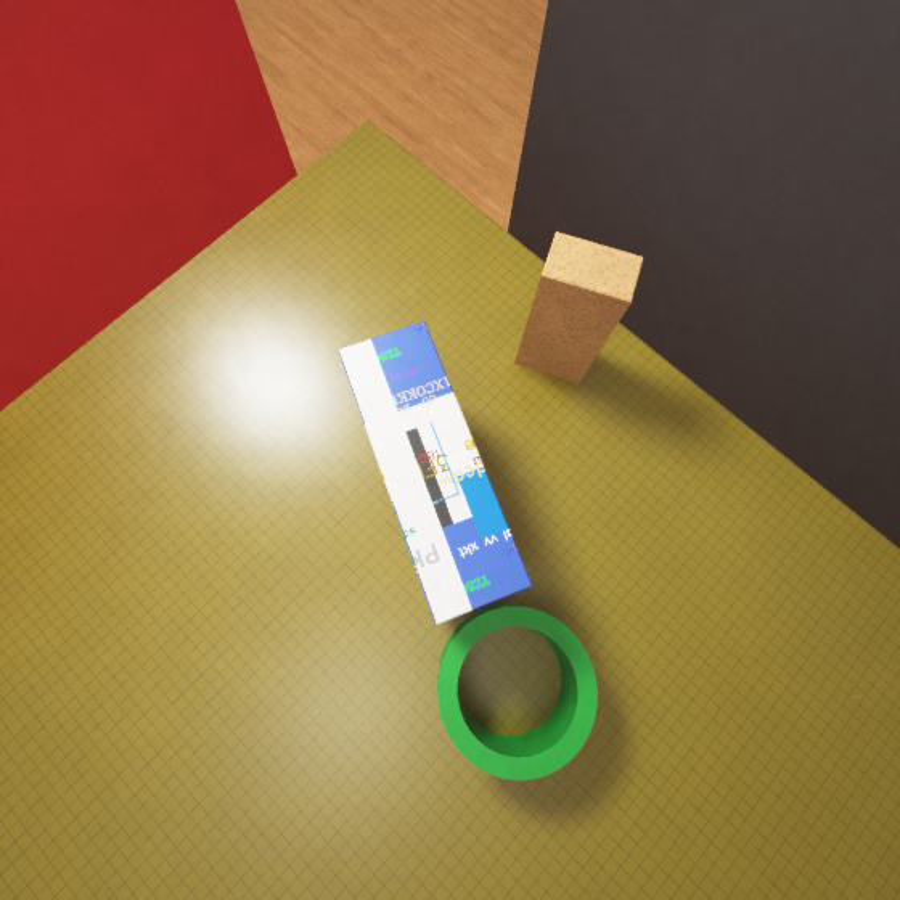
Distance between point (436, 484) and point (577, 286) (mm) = 146
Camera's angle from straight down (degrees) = 15
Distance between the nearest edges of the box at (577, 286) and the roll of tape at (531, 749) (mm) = 184
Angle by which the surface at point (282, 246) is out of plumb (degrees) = 90
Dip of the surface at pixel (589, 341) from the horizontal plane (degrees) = 90
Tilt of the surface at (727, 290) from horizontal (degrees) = 90
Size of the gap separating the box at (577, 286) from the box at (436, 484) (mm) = 74
